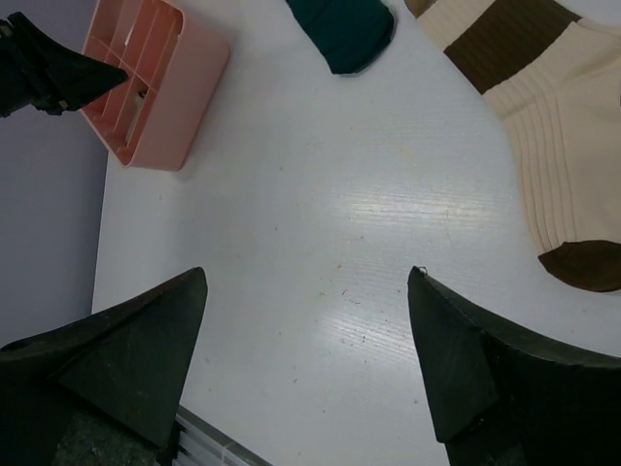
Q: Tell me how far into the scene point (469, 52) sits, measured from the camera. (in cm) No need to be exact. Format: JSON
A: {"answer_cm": 33}
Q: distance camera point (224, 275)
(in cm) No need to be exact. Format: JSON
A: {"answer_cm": 53}
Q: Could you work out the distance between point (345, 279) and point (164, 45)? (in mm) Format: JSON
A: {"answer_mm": 466}
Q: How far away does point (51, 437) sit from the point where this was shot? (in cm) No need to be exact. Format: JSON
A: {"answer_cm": 7}
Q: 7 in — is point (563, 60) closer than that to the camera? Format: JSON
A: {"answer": false}
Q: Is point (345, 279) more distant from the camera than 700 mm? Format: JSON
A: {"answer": false}
